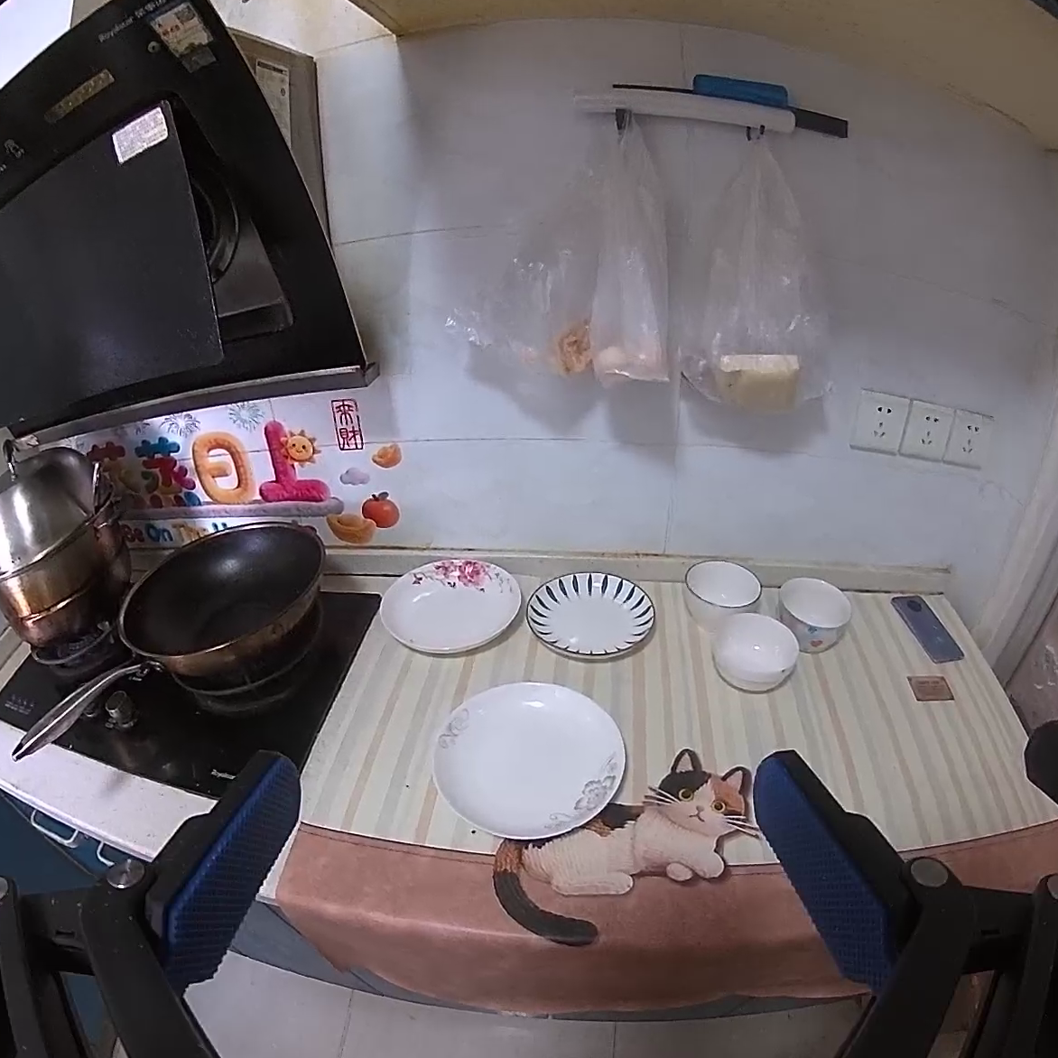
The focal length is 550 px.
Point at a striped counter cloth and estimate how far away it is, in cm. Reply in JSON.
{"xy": [838, 747], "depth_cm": 56.6}
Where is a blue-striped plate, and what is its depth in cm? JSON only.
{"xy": [591, 614], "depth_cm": 79.3}
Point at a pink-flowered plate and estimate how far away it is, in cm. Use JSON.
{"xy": [451, 605], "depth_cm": 82.3}
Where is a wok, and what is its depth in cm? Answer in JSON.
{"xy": [224, 603], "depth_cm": 72.2}
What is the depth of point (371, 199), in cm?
54.6
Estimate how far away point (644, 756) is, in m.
0.588
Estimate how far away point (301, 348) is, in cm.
59.4
